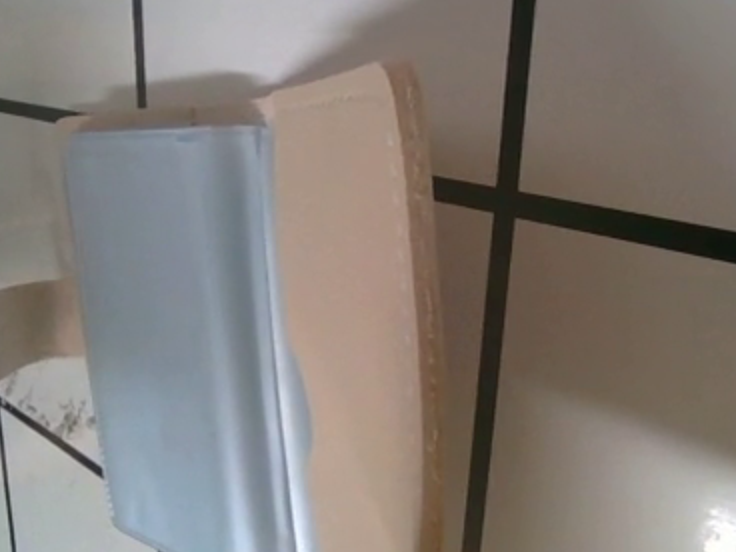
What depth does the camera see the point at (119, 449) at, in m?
Roughly 0.196 metres
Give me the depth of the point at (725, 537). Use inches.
Roughly 4.0 inches
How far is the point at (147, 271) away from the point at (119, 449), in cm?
Roughly 5.2 centimetres
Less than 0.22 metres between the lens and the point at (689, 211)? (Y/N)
Y
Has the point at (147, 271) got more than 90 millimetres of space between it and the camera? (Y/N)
Y
